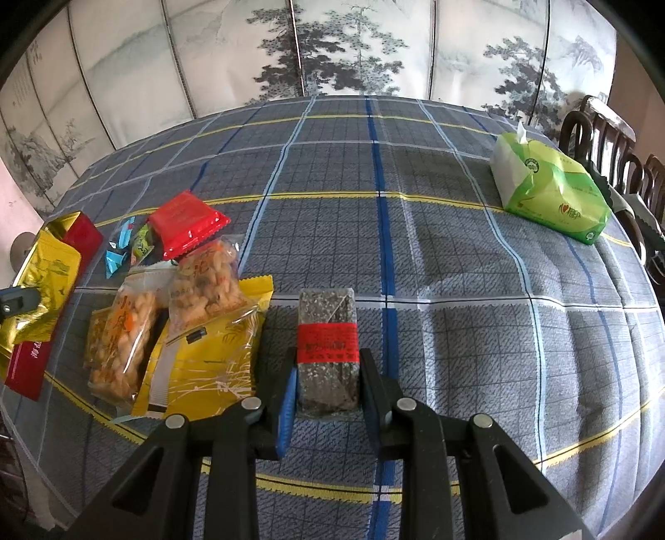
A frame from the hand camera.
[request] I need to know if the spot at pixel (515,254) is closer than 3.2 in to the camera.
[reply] No
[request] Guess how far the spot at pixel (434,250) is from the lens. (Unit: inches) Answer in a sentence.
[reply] The camera sees the spot at pixel (434,250) at a depth of 6.7 in.
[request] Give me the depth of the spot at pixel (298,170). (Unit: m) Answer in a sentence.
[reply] Along the camera's viewing axis, the spot at pixel (298,170) is 0.244 m out.
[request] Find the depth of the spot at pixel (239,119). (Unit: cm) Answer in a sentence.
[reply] The estimated depth of the spot at pixel (239,119) from the camera is 37.8 cm.
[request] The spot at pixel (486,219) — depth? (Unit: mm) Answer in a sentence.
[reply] In camera coordinates, the spot at pixel (486,219) has a depth of 190 mm.
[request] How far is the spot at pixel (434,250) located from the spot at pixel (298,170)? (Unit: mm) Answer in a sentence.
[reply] The vector from the spot at pixel (434,250) to the spot at pixel (298,170) has a length of 160 mm.
